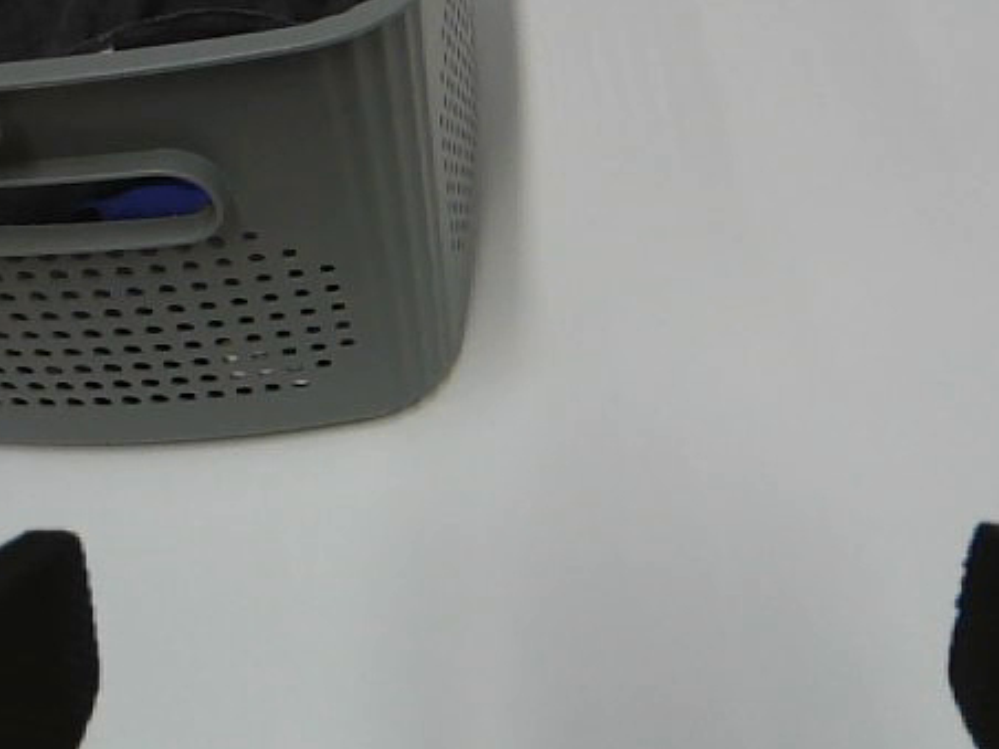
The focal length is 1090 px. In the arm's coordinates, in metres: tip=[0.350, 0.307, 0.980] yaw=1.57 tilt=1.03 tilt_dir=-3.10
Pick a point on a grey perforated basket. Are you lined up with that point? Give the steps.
Grey perforated basket: pixel (266, 303)
Going straight down, the gripper lands: below the image
Offset right in the image: about -0.095 m
Offset up in the image: about 0.183 m
Image right, in the arm's axes = (cos(yaw), sin(yaw)) = (cos(1.57), sin(1.57)) = (0.001, 1.000)
Image up, in the arm's axes = (-sin(yaw), cos(yaw)) = (-1.000, 0.001)
Move = offset right * image right + offset up * image up = -0.095 * (0.001, 1.000) + 0.183 * (-1.000, 0.001) = (-0.183, -0.095) m
Target = tip + move = (0.350, 0.307) + (-0.183, -0.095) = (0.167, 0.212) m
Distance to move = sqrt((-0.183)^2 + (-0.095)^2) = 0.206 m
Lined up (within 0.02 m)? 0.206 >= 0.02, so no
